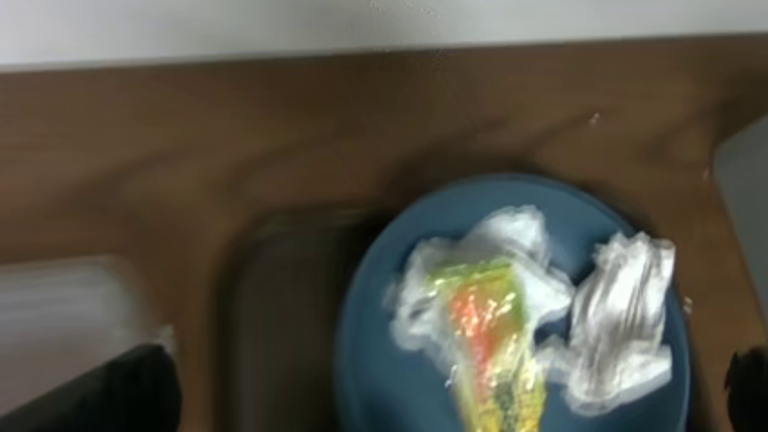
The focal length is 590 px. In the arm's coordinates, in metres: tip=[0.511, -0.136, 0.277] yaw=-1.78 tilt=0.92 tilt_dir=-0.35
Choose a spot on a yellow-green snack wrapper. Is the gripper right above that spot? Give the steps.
Yellow-green snack wrapper: pixel (497, 376)
Spot straight below the gripper: (365, 427)
Offset right in the image ≈ 0.075 m
Offset up in the image ≈ 0.028 m
Image right, in the arm's axes = (cos(yaw), sin(yaw)) = (cos(-1.78), sin(-1.78)) = (-0.208, -0.978)
Image up, in the arm's axes = (-sin(yaw), cos(yaw)) = (0.978, -0.208)
Move = offset right × image right + offset up × image up = 0.075 × (-0.208, -0.978) + 0.028 × (0.978, -0.208) = (0.012, -0.079) m
Goal = tip + move = (0.511, -0.136) + (0.012, -0.079) = (0.523, -0.215) m
Distance to move = √(0.012² + (-0.079)²) = 0.080 m
Lined up (within 0.02 m)? 0.080 ≥ 0.02, so no
